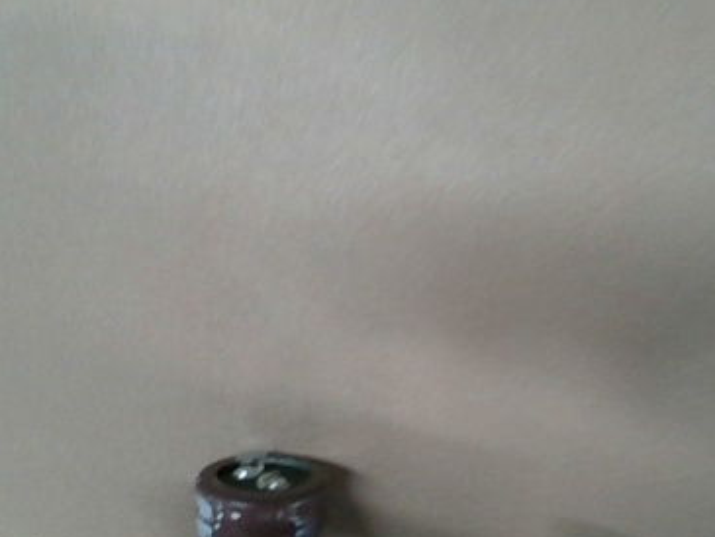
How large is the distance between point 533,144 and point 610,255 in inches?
1.10

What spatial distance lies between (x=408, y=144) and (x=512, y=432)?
6.7cm

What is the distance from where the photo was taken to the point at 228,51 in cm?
17.3

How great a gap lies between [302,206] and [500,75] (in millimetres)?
51

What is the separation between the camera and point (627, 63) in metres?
0.155

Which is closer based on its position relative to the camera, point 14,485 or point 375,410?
point 375,410

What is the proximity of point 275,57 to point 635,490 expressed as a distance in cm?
12.3

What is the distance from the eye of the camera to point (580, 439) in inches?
6.49

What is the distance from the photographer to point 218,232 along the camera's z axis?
178 mm

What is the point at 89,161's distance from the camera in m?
0.183

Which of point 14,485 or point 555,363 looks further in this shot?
point 14,485

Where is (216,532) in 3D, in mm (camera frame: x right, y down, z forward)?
(-30, 56, 157)

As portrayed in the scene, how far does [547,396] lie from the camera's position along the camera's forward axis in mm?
165

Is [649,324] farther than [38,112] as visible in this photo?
No

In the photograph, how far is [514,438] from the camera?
0.168m

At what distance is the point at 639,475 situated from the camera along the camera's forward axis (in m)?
0.163

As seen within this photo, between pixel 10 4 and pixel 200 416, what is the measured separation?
0.363 ft

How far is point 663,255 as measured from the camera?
6.20 inches

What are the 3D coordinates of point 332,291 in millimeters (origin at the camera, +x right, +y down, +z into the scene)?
(-6, 5, 173)

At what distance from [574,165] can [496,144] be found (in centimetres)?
1.7

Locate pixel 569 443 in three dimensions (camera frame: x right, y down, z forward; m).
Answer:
(0.046, 0.038, 0.165)
